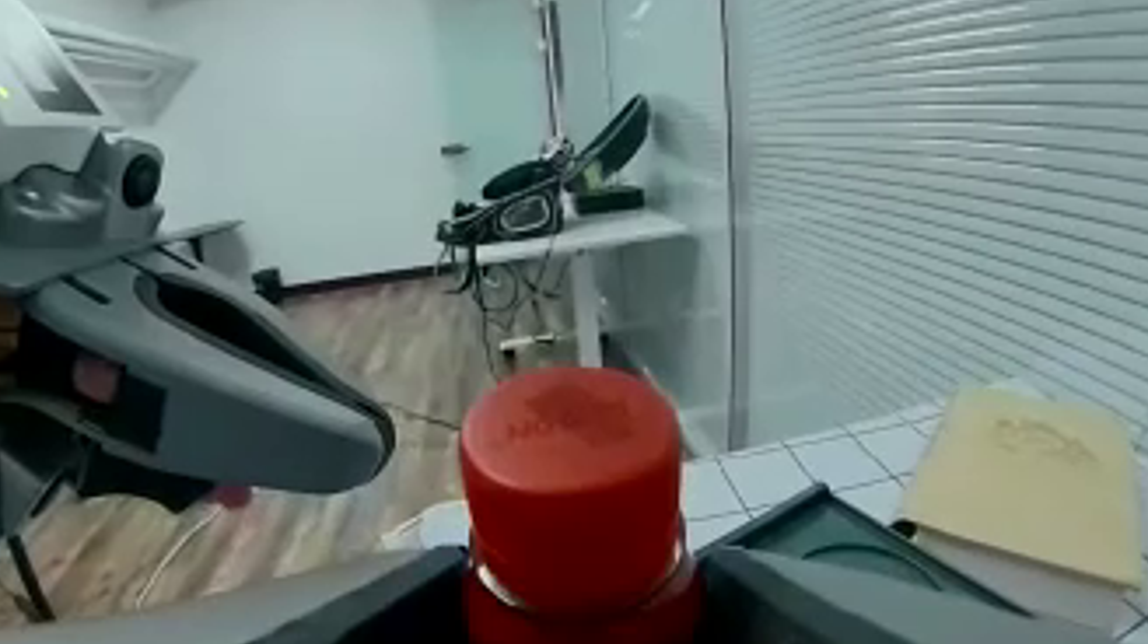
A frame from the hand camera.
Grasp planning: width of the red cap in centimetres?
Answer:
Around 2.9 cm
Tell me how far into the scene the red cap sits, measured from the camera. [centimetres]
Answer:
Around 6.8 cm
